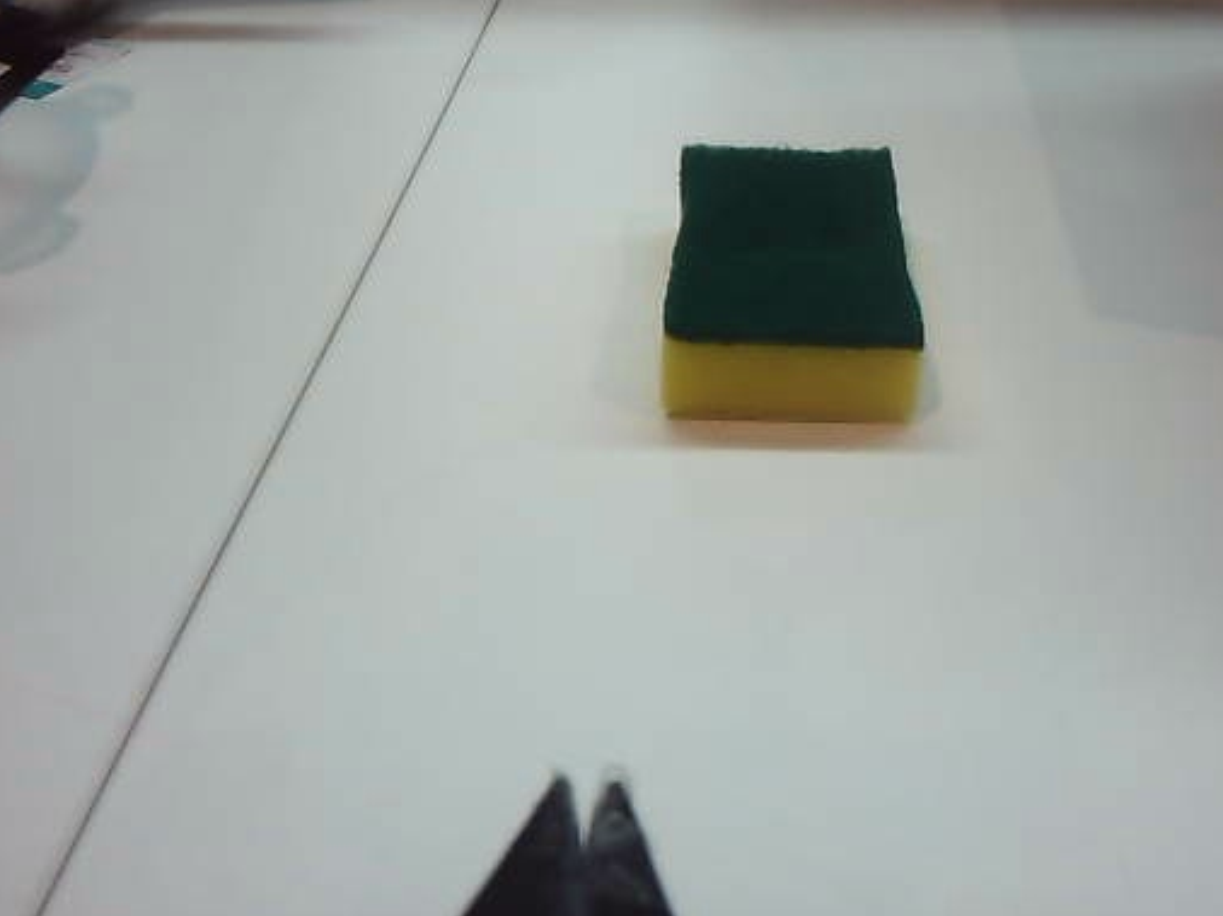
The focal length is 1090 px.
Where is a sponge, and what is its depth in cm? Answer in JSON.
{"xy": [793, 322], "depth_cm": 29.4}
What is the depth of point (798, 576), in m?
0.26
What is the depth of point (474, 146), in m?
0.43
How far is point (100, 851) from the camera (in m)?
0.21
